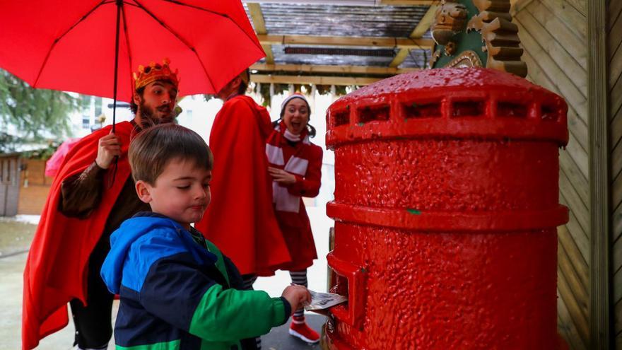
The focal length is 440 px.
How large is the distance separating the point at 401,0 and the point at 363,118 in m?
4.07

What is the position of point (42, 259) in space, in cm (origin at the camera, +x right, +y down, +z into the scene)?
(-124, 39, 202)

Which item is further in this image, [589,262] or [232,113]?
[232,113]

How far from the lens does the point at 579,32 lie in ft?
7.43

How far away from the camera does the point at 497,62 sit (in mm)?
2125

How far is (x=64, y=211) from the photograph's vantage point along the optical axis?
2.07 m

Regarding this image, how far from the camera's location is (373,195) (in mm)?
1019

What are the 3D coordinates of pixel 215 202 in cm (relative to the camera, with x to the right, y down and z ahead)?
(-56, 16, 255)

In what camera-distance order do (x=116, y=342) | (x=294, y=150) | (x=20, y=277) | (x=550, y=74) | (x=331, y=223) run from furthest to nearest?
(x=331, y=223) > (x=20, y=277) > (x=294, y=150) > (x=550, y=74) > (x=116, y=342)

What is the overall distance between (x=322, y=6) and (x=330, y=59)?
7.58 feet

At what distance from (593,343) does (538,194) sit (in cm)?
158

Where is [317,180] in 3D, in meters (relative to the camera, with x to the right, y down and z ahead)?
(0.05, 0.04, 3.41)

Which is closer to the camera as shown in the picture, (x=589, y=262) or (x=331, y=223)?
(x=589, y=262)

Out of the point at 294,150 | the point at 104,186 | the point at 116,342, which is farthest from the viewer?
the point at 294,150

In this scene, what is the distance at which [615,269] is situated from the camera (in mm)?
1986

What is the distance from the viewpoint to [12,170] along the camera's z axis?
14.6 m

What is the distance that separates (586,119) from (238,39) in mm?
1879

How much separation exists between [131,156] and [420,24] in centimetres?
529

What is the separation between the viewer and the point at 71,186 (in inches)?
80.0

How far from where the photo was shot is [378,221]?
3.24 feet

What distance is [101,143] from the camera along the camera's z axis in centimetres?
200

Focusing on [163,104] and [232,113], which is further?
[232,113]

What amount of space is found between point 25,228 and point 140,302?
1226 centimetres
